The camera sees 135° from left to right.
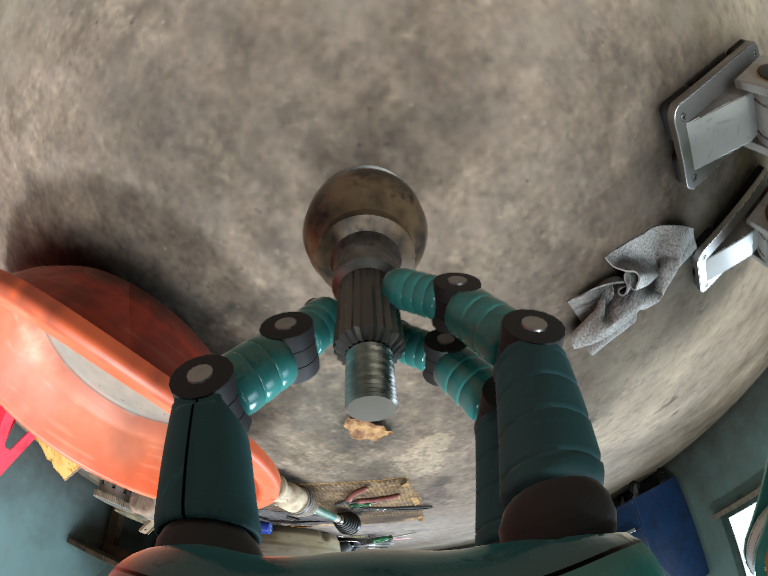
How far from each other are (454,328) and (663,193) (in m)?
0.323

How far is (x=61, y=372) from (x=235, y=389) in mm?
510

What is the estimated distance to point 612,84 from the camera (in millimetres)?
178

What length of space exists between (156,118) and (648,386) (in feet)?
2.826

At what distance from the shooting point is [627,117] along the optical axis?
19.4cm

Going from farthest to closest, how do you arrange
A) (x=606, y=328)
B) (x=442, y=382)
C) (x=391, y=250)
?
(x=606, y=328) → (x=391, y=250) → (x=442, y=382)

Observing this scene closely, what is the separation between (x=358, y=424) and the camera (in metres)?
0.436

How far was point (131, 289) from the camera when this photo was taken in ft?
0.777

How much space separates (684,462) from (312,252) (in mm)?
2653

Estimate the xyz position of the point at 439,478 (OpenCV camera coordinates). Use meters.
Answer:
(0.125, 0.431, 0.641)

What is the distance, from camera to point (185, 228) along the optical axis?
236mm

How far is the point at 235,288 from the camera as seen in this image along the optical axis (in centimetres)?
27.9

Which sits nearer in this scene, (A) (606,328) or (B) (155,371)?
(B) (155,371)

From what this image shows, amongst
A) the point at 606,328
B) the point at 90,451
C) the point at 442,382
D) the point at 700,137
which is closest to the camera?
the point at 442,382

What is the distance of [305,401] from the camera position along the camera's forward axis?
39.9cm

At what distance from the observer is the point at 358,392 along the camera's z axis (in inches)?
3.45

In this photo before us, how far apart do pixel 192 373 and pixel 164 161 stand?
0.685ft

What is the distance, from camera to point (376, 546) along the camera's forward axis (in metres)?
1.270

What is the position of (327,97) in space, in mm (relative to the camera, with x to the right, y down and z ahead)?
(-37, -126, 188)

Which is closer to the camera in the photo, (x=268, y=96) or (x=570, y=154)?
(x=268, y=96)

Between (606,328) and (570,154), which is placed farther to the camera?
(606,328)

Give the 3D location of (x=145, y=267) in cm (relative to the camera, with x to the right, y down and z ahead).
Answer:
(-23.0, -2.0, 25.5)

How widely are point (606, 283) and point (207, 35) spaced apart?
416 mm
